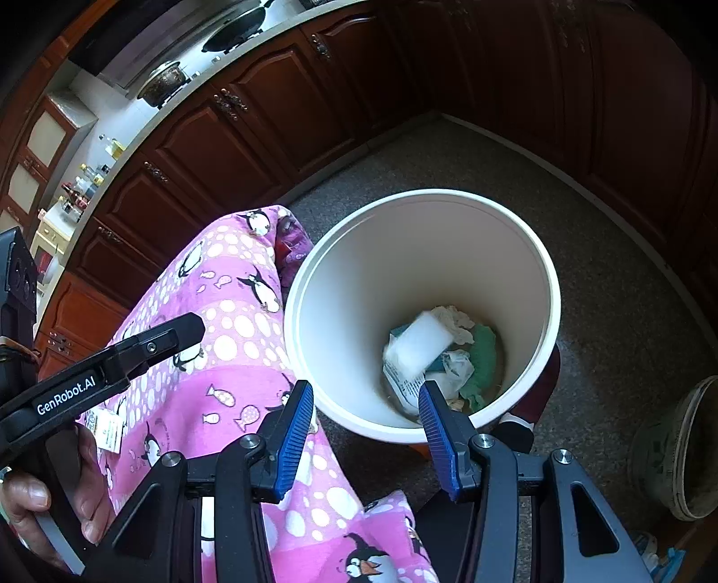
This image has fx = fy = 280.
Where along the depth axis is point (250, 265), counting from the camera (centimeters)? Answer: It's 29.2 cm away.
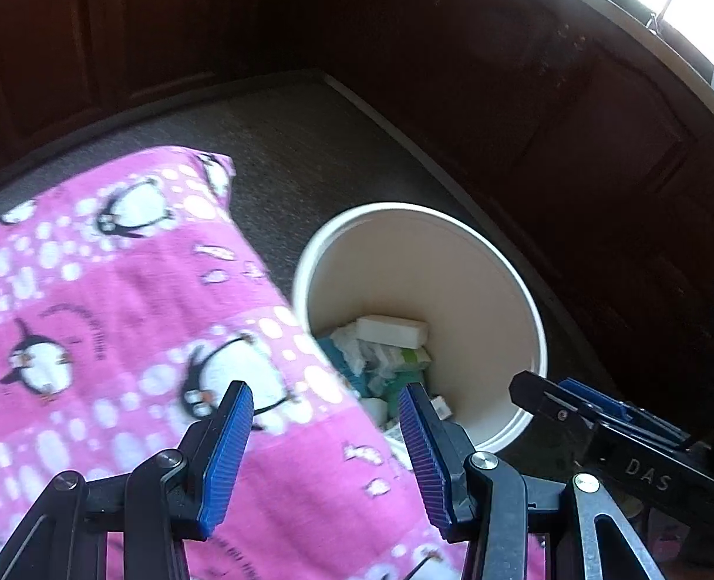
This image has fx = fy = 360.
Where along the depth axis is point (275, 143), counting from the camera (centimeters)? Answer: It's 108.5 cm away.
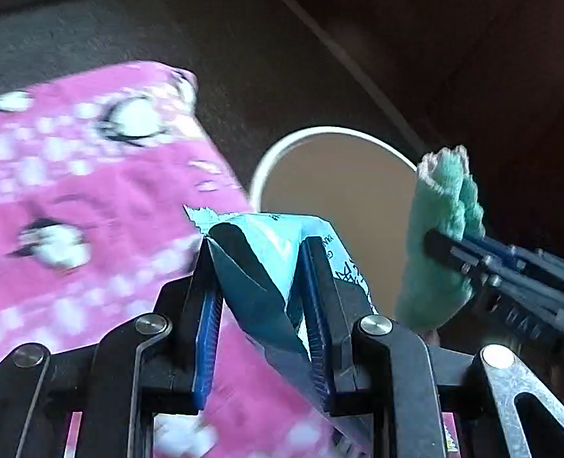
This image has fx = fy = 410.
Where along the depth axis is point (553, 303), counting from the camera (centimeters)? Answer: It's 15.1 cm away.
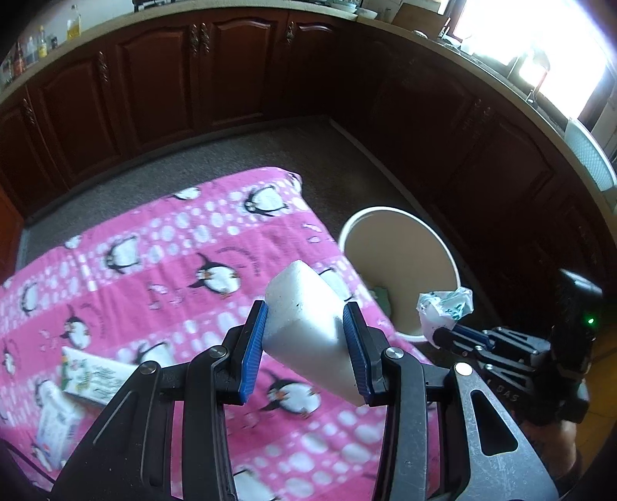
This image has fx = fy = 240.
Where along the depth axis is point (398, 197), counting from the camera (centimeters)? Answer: It's 117.5 cm away.
